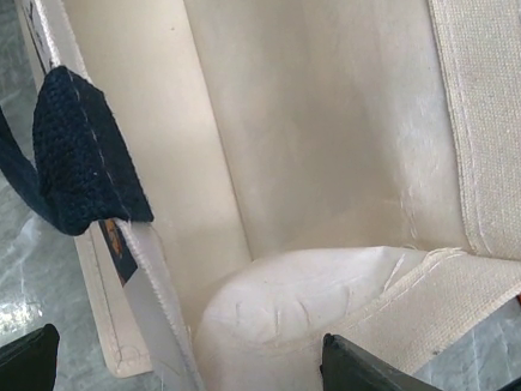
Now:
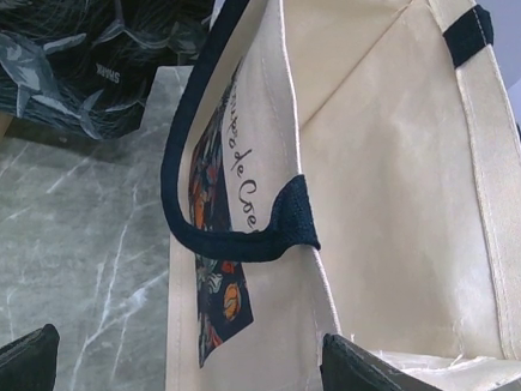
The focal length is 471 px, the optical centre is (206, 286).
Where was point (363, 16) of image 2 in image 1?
out of view
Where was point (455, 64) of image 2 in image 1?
out of view
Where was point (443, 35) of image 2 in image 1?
out of view
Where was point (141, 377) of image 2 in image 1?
[61, 331]
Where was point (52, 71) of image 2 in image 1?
out of view
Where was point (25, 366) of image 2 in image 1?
on the gripper
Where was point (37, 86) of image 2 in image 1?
out of view
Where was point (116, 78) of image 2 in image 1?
out of view
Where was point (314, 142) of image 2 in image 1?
out of view
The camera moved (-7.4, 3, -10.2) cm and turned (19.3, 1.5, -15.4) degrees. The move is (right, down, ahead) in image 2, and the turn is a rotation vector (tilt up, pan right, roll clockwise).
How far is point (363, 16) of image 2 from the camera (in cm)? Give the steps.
Same point in image 1: out of view, so can't triangulate
Estimated depth ≈ 39.6 cm
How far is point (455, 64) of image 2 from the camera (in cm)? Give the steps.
Same point in image 1: out of view, so can't triangulate
Estimated depth ≈ 33.6 cm
